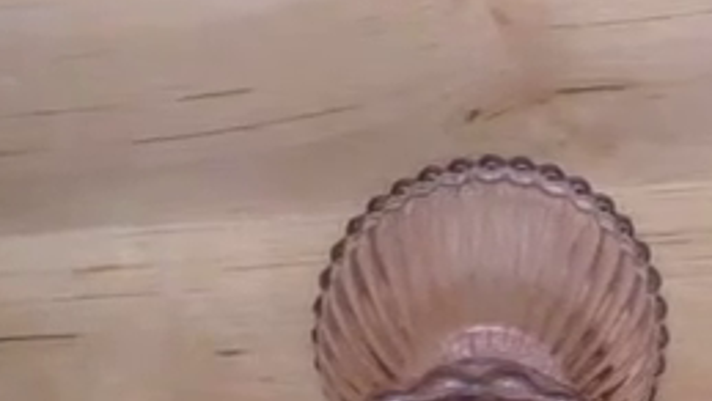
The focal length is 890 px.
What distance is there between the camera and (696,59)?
0.160 meters

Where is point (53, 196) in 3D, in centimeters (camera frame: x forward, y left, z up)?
(18.2, 5.5, 0.0)

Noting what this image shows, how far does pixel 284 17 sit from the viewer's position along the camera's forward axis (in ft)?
0.564

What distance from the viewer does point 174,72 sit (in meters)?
0.176

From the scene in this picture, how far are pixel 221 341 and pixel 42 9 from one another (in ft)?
0.224

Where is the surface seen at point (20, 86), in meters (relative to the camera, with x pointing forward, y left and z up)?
(0.180, 0.060, 0.020)

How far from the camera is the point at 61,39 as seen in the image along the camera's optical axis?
17.8 centimetres

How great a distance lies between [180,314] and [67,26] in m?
0.056

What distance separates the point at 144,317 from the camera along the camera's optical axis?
0.597ft

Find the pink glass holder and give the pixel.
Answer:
[490,325]

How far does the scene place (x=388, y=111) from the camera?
171 millimetres

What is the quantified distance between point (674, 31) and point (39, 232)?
0.125 m

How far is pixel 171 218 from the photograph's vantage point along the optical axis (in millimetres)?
179

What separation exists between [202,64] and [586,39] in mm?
71

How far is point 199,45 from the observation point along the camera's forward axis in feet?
0.574
